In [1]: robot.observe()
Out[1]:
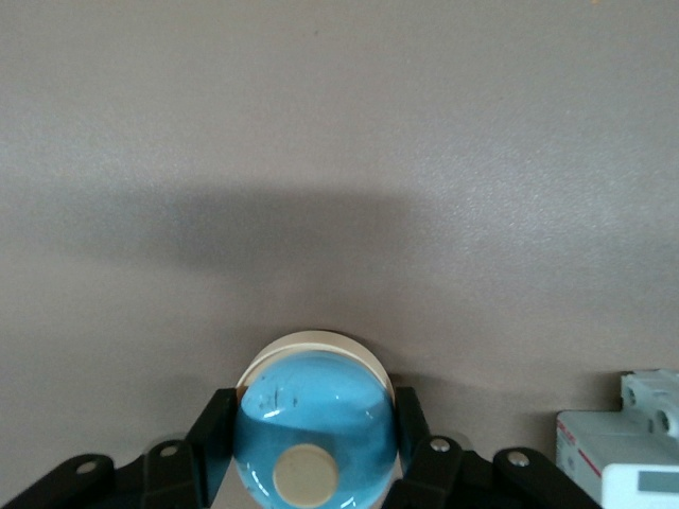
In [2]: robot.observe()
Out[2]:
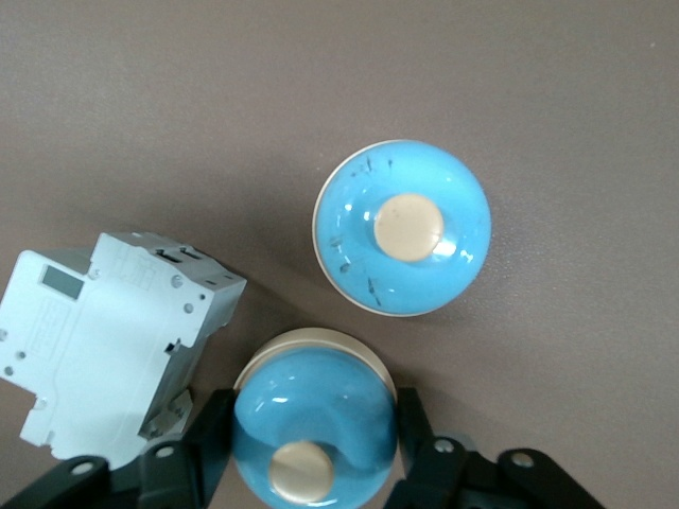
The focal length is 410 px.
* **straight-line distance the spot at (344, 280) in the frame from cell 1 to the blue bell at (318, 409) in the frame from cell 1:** 2.1 inches
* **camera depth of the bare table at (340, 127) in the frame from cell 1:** 6.2 inches
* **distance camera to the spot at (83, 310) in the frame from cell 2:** 5.3 inches
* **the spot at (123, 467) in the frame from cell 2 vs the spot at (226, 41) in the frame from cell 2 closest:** the spot at (123, 467) in the frame from cell 2
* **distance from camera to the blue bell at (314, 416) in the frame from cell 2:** 5.1 inches
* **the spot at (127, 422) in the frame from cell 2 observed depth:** 5.3 inches
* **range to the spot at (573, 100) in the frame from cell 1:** 5.8 inches
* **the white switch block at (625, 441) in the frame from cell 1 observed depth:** 5.6 inches
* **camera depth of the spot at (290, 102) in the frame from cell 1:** 6.2 inches
